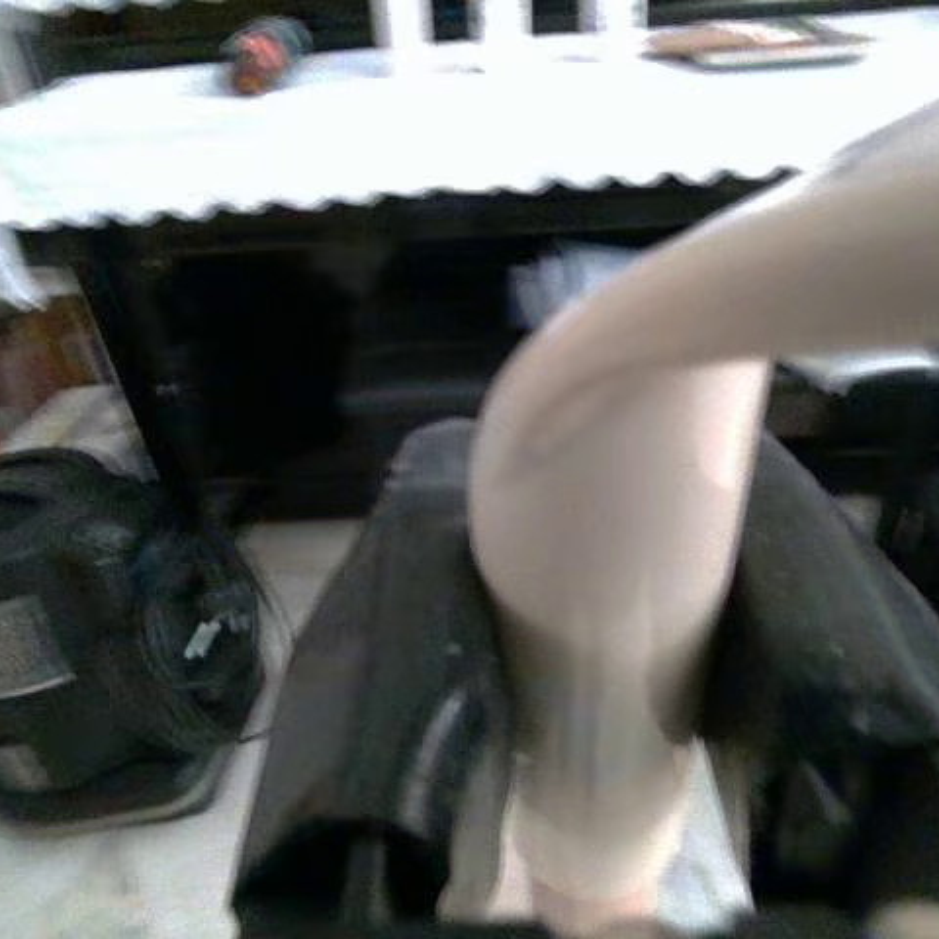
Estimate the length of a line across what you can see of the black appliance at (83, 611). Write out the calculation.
Physical size ≈ 43.2 cm
Opposite edges: (17, 453), (170, 816)
Size in the image = √((170 − 17)² + (816 − 453)²) = 394 px
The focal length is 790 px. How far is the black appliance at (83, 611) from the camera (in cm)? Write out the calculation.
Depth = focal length × physical size ÷ size in the image = 790 × 43.2 ÷ 394 = 86.6 cm
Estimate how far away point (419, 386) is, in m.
0.845
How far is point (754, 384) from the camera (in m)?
0.070
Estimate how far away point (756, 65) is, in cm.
75.4
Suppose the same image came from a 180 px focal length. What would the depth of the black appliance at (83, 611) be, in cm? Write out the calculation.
Depth = focal length × physical size ÷ size in the image = 180 × 43.2 ÷ 394 = 19.7 cm
